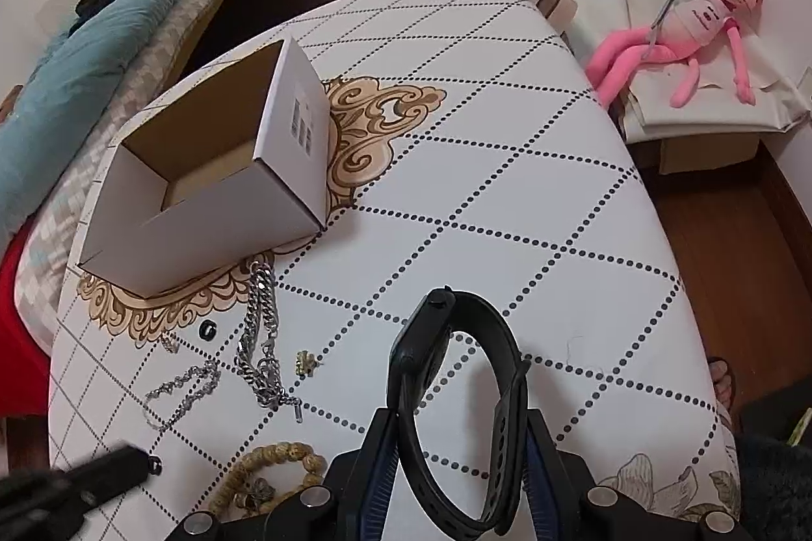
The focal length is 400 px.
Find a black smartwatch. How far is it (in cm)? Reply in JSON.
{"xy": [447, 311], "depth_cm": 13.0}
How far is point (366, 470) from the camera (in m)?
0.084
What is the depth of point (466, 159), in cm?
21.9
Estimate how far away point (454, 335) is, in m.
0.190
